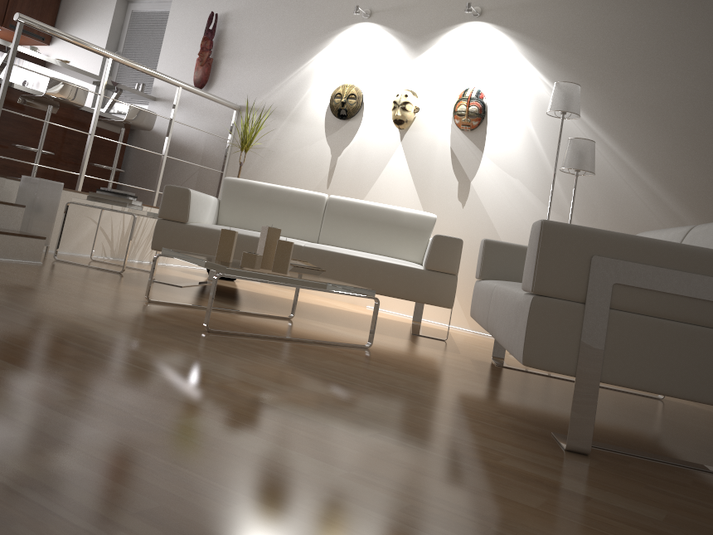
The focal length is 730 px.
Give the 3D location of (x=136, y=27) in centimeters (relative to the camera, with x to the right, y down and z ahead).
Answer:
(-236, -254, 741)

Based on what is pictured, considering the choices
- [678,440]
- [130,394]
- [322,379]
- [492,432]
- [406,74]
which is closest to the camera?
[130,394]

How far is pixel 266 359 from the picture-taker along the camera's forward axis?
2.45 meters

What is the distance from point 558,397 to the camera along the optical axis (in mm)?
2910

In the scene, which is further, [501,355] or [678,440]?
[501,355]

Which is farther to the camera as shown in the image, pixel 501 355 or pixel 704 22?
pixel 704 22

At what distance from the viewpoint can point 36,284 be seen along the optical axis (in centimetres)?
316

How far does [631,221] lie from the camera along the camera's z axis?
478cm

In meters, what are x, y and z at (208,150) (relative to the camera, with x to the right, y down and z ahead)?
(-1.37, -1.07, 6.58)

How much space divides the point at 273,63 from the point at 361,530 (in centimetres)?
564

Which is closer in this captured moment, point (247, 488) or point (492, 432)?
point (247, 488)

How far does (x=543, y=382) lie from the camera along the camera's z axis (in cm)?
327

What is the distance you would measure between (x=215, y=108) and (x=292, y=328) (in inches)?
147

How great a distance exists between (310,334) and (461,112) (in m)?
2.65

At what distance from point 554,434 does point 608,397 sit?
3.84 ft

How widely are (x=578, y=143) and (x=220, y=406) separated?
10.6 feet

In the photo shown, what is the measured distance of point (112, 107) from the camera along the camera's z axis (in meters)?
6.79

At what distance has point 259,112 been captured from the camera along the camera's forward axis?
20.8ft

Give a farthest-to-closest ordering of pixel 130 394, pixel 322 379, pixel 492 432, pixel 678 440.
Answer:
1. pixel 678 440
2. pixel 322 379
3. pixel 492 432
4. pixel 130 394

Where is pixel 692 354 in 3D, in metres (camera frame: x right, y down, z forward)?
(0.86, 0.21, 1.95)

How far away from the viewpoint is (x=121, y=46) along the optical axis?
7.49 m

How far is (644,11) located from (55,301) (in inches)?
163

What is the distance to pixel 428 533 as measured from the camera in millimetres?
1194
